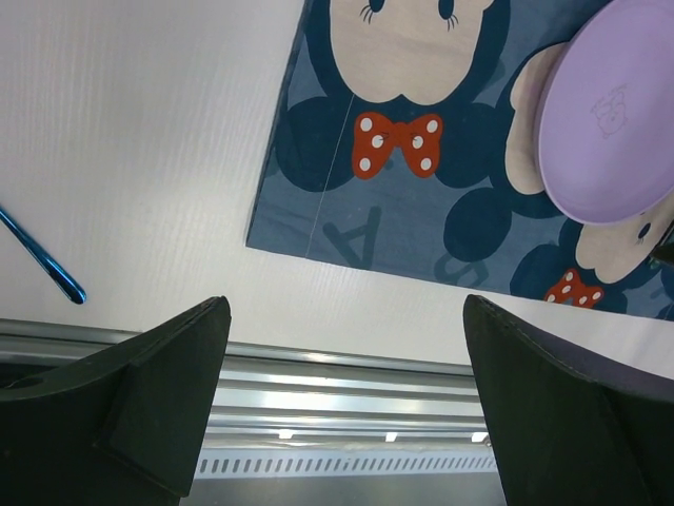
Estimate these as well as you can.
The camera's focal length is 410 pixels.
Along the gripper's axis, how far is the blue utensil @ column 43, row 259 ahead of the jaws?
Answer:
96 millimetres from the fingertips.
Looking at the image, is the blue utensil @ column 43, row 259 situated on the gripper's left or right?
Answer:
Going by the photo, left.
